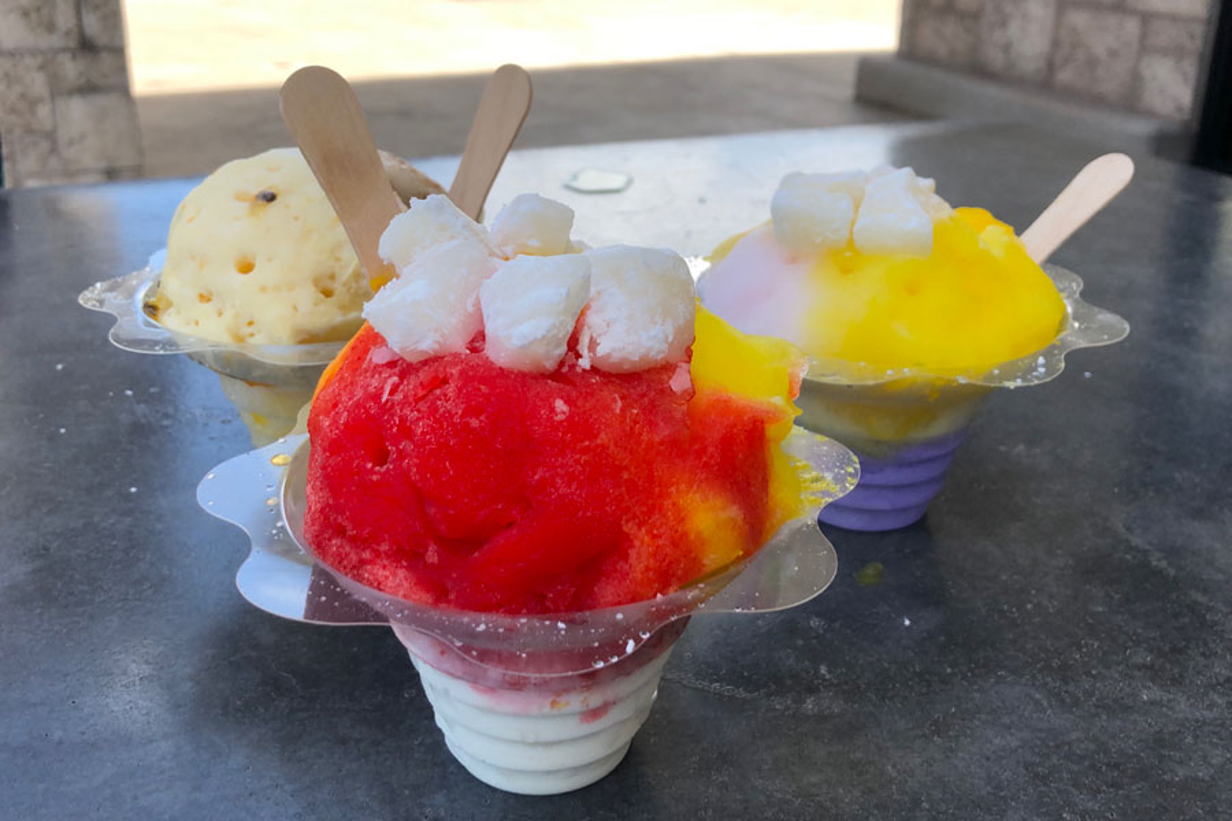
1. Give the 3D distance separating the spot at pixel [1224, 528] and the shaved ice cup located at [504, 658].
26.2 cm.
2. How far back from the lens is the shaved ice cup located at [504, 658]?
38.1 cm.
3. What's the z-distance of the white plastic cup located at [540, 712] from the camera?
39.7 cm.
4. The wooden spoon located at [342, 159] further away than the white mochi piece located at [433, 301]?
Yep.
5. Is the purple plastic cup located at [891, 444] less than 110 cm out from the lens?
Yep.
